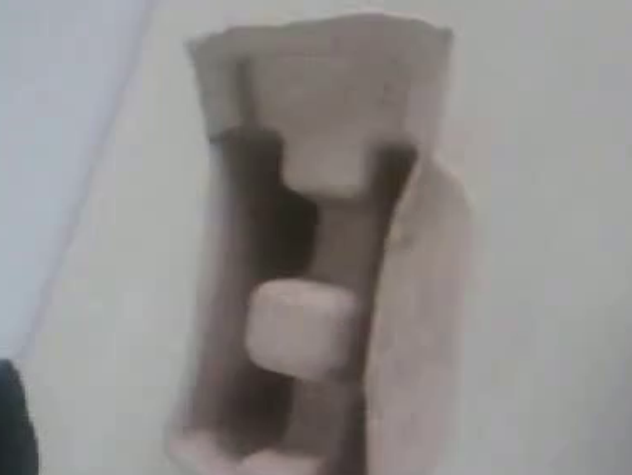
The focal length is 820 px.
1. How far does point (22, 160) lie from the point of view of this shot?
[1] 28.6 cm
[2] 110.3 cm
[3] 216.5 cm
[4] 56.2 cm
1
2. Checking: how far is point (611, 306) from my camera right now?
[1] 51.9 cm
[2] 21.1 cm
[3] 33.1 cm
2
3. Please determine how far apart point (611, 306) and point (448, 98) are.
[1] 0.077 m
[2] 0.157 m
1
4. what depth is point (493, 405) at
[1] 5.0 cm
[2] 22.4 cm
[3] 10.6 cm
2
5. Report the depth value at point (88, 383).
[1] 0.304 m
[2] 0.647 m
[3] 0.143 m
1
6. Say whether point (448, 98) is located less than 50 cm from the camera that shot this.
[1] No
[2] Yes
2
